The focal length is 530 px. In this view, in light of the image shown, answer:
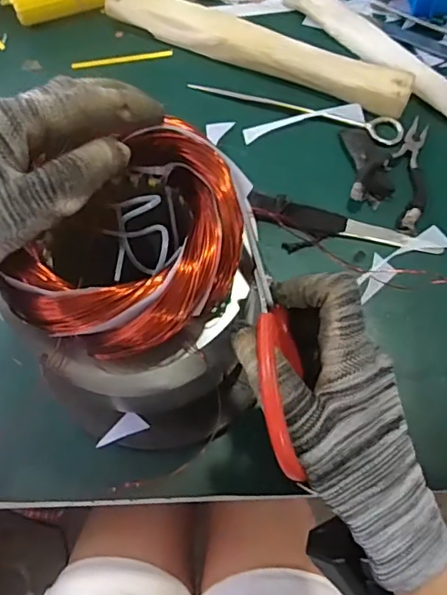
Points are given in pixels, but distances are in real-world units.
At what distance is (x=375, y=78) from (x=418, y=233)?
163 millimetres

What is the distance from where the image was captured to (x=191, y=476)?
40.0 cm

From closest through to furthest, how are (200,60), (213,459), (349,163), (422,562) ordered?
1. (422,562)
2. (213,459)
3. (349,163)
4. (200,60)

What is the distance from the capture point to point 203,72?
0.560 m

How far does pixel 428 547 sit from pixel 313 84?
42.8 centimetres

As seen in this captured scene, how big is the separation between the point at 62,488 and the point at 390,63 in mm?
495

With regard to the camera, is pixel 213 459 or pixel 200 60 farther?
pixel 200 60

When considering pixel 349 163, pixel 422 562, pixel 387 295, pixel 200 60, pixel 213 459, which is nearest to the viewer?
pixel 422 562

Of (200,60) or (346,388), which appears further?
(200,60)

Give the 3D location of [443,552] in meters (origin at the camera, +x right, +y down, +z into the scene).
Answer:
(0.106, 0.123, 0.258)

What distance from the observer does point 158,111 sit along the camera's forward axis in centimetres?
27.6

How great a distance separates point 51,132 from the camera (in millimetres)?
251

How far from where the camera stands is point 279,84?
21.86 inches

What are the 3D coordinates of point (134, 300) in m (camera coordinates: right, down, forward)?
(-0.043, 0.001, 0.255)

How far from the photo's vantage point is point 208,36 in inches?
21.33

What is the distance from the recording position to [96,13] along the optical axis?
58.7 centimetres

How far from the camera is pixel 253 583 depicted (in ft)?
1.691

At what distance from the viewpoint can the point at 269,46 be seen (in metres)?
0.532

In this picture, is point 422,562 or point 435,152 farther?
point 435,152

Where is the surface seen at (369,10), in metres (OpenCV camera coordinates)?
(0.161, -0.318, 0.587)

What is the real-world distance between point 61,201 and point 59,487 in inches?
9.66

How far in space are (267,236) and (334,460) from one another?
25.2 centimetres

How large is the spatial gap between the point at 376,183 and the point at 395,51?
0.494ft
